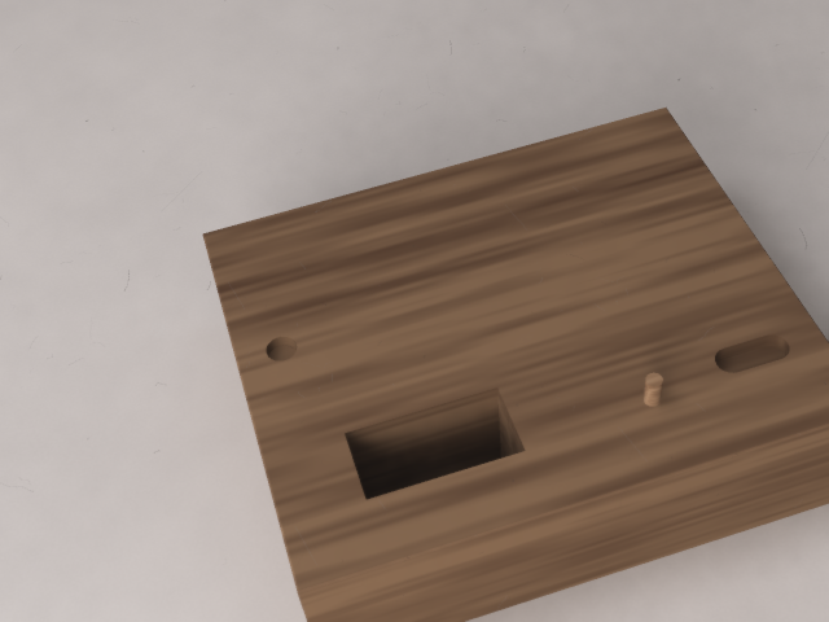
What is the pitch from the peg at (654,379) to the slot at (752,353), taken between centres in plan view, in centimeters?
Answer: 3
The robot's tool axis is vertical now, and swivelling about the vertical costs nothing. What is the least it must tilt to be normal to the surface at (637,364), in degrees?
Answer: 0
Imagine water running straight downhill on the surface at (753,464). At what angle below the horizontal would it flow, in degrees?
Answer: 90
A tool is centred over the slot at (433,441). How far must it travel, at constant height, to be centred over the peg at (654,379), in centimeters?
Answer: 6
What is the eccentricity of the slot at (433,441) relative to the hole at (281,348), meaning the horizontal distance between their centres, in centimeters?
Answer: 5
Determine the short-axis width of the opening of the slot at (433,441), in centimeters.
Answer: 2
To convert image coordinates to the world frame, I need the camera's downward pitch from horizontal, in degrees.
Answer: 50
